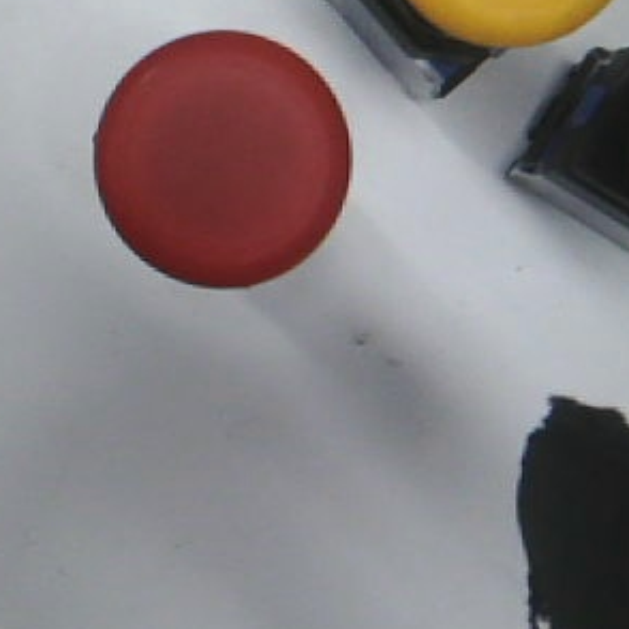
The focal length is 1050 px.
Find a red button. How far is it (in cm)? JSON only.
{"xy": [221, 142], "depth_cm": 15.4}
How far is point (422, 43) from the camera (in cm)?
19.8
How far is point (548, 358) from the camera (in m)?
0.229
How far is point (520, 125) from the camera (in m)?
0.229
